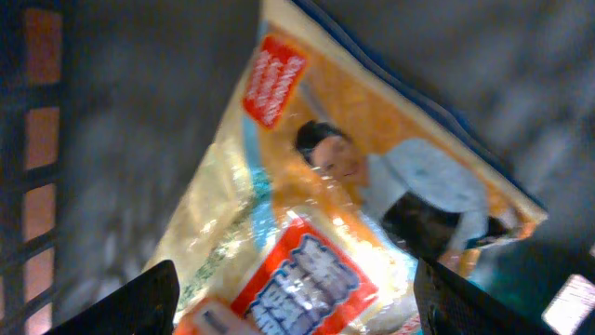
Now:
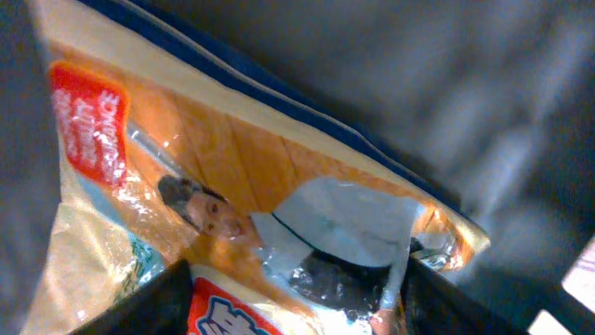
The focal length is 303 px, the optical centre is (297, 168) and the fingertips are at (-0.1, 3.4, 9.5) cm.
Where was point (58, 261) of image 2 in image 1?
[200, 187]
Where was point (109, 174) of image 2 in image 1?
[267, 116]
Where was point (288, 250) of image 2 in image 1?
[390, 185]
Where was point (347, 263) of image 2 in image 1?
[431, 205]
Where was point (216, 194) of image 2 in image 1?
[345, 137]
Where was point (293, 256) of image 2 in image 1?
[392, 190]
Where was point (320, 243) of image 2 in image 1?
[414, 185]
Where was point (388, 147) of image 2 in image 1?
[469, 127]
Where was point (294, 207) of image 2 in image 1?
[397, 154]
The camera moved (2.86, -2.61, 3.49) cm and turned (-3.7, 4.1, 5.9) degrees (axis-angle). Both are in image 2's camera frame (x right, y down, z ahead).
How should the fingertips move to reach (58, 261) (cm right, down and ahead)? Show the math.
In image 1: (200, 187)
Lens distortion: small
With the camera's turn undone = (200, 187) rotated by (3.7, -4.1, -5.9) degrees = (177, 179)
Parallax in x = 177 − 58 = 119 px
Pixels from centre = 177 − 297 = -120 px
Depth = (focal length × move right − pixels from centre × move ahead) / parallax = (303 × 2.86 − (-120) × 3.49) / 119 = (866.58 − (-418.8)) / 119 = 1285.38 / 119 = 10.8 cm
Right of the camera ≈ -8.7 cm
Down from the camera ≈ 3.4 cm
Offset = (right, down, depth) − fingertips = (-8.7, 3.4, 10.8) − (-0.1, 3.4, 9.5) = (-8.6, 0.0, 1.3) cm
Would closing now pinch that exact spot? no
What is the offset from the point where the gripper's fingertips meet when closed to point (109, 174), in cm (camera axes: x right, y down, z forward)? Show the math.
In image 1: (267, 116)
Lens distortion: small
With the camera's turn undone = (267, 116) rotated by (3.7, -4.1, -5.9) degrees = (238, 100)
Parallax in x = 238 − 109 = 129 px
Pixels from centre = 238 − 297 = -59 px
Depth = (focal length × move right − pixels from centre × move ahead) / parallax = (303 × 2.86 − (-59) × 3.49) / 129 = (866.58 − (-205.91)) / 129 = 1072.49 / 129 = 8.3 cm
Right of the camera = (x − centre x) × depth / focal length = (109 − 297) × 8.3 / 303 = -5.1 cm
Down from the camera = (y − centre y) × depth / focal length = (174 − 168) × 8.3 / 303 = 0.2 cm
Offset = (right, down, depth) − fingertips = (-5.1, 0.2, 8.3) − (-0.1, 3.4, 9.5) = (-5.0, -3.2, -1.2) cm
Would closing now pinch that exact spot? no
